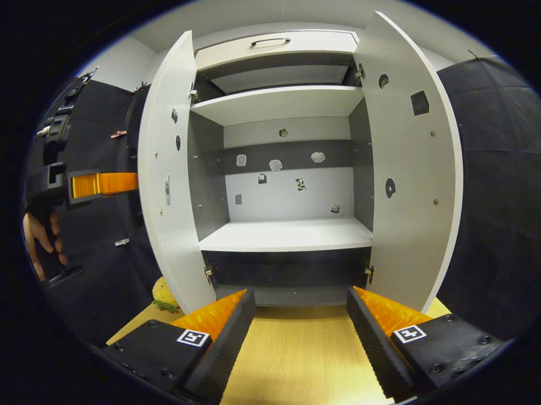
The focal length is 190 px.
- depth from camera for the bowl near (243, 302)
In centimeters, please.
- No bowl in view, so I can't say.
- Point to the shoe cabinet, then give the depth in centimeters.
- (285, 233), 51.0 centimetres
